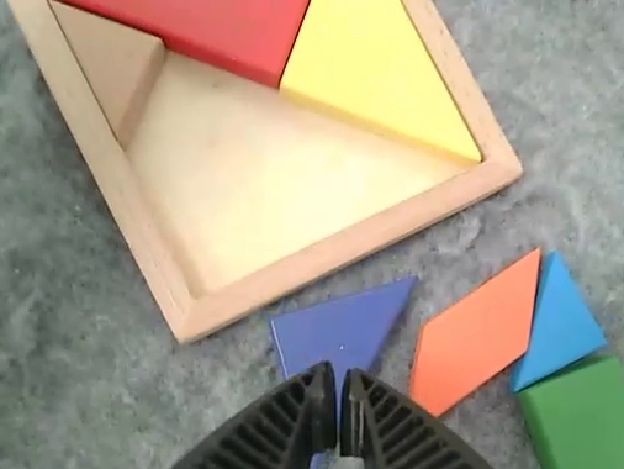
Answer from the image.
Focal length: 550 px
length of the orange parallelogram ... 2.0 inches.
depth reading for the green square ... 6.9 inches.
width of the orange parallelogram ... 1.0 inches.
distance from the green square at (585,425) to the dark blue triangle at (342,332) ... 3.2 inches.
